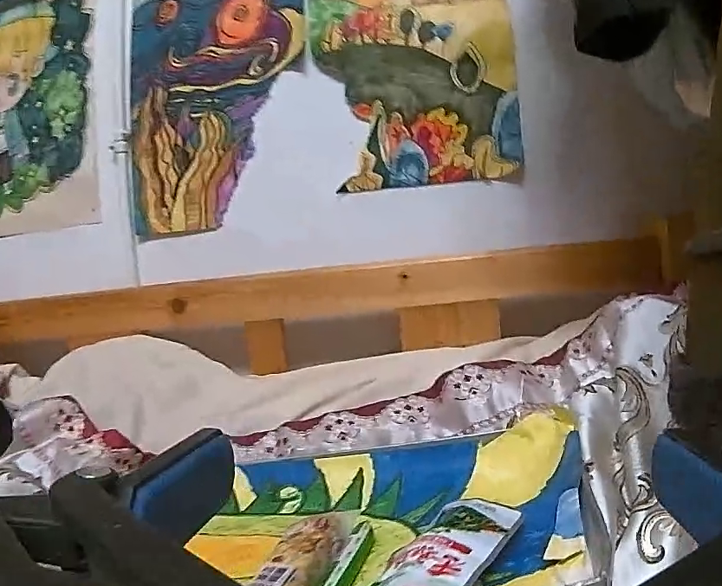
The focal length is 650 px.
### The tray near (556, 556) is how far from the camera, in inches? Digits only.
14.8

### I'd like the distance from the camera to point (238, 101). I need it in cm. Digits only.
82.0

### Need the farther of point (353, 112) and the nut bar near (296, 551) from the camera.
point (353, 112)

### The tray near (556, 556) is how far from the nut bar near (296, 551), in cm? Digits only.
17.4

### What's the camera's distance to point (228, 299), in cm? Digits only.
78.7

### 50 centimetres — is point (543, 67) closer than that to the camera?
No

